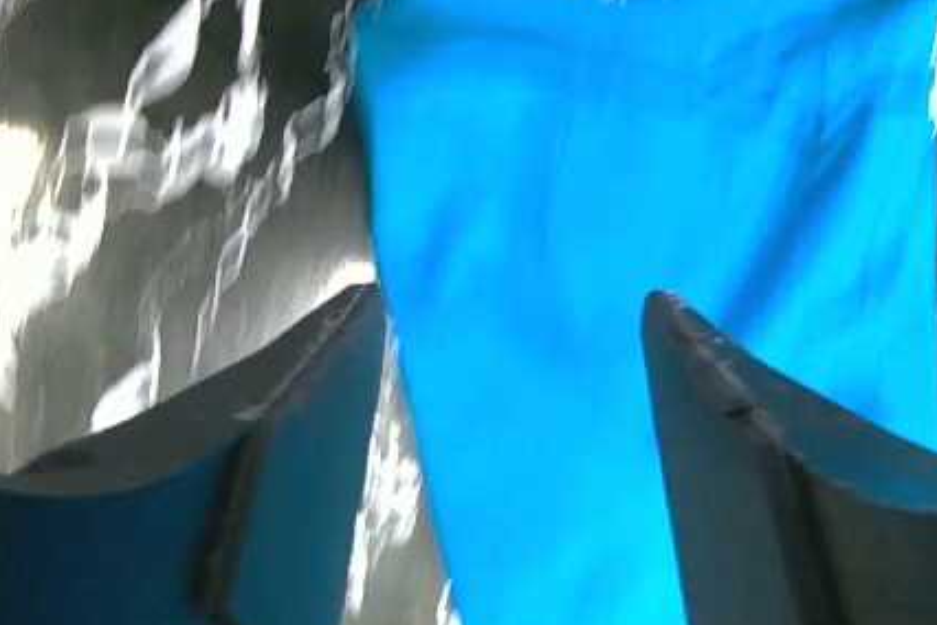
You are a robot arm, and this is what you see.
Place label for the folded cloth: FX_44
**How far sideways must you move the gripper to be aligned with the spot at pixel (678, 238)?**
56 millimetres right

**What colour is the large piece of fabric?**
Bright blue

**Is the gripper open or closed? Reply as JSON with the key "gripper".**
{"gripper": "open"}

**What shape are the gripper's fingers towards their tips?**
Tapered, narrowing to blunt points

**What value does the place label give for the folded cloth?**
FX_44

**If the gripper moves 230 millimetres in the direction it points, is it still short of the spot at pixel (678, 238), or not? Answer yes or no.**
No

